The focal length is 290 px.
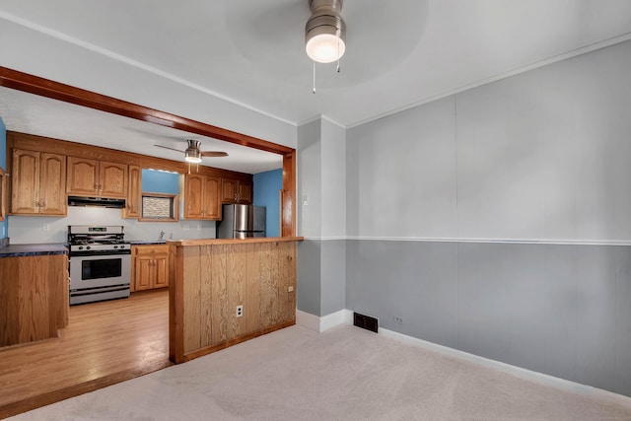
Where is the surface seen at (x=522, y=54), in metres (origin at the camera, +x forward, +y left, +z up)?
(2.18, -1.55, 1.17)

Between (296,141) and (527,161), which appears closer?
(527,161)

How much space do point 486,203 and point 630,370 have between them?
4.56ft

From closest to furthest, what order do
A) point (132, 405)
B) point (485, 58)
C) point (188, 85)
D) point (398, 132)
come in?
point (132, 405) → point (485, 58) → point (188, 85) → point (398, 132)

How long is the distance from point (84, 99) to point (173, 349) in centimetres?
209

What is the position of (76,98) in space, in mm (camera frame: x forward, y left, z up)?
(2061, 1696, 797)

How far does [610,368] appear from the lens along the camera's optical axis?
6.43 ft

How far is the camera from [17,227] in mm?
4227

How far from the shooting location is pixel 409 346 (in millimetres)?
2855

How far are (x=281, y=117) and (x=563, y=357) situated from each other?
3372 millimetres

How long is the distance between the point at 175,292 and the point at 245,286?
2.37 ft

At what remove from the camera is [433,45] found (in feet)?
6.81

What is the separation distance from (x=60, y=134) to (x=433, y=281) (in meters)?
5.16

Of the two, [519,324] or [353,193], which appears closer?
[519,324]

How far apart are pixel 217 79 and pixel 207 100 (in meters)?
0.29

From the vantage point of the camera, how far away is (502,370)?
235 centimetres

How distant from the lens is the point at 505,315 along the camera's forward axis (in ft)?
7.79

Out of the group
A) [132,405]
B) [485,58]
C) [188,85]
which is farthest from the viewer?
[188,85]

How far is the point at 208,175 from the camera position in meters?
6.01

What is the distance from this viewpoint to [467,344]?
8.40 ft

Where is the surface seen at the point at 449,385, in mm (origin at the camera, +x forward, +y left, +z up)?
(2148, -988, -1298)

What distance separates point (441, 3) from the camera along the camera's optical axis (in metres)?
1.68
